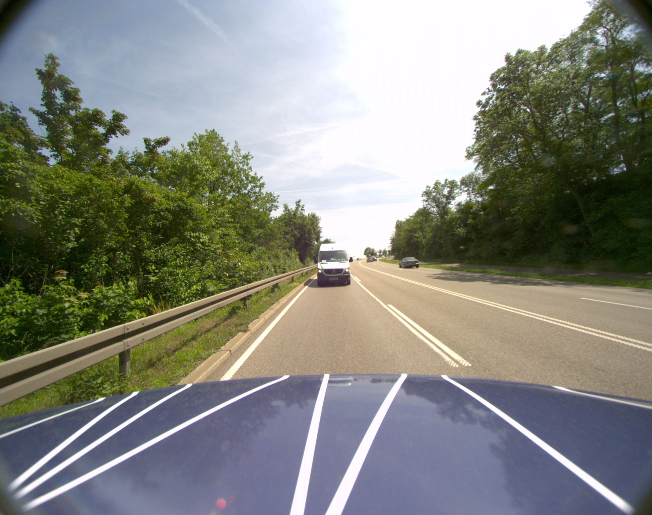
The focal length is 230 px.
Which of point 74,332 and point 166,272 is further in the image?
point 166,272

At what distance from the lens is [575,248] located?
1944cm

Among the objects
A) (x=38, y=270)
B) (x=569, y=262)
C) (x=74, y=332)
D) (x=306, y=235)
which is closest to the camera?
(x=74, y=332)

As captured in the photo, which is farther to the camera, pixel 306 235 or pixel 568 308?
pixel 306 235

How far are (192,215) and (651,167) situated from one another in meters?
28.3

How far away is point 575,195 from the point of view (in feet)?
61.5

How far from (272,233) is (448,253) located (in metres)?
34.6

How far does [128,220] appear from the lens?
586cm

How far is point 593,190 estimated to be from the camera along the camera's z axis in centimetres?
2021

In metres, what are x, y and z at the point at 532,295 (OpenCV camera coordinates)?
(7.96, 1.37, 8.88)

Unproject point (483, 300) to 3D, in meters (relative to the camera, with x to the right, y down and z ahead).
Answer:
(5.60, 1.44, 8.23)

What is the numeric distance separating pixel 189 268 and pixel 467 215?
45824 mm

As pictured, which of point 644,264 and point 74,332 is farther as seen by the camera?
point 644,264

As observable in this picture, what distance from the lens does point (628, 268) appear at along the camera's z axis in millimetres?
15142

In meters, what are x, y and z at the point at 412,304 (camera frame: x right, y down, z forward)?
(2.94, 1.54, 7.93)

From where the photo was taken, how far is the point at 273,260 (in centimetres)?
1792

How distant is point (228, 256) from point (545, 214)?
28.5 m

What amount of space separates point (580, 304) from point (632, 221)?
1522 cm

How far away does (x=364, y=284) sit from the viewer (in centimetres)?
1410

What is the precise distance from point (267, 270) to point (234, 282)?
6.84m

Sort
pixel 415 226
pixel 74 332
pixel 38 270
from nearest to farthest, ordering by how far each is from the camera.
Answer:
pixel 74 332, pixel 38 270, pixel 415 226

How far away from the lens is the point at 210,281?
8560 mm

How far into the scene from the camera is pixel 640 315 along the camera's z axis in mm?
5766
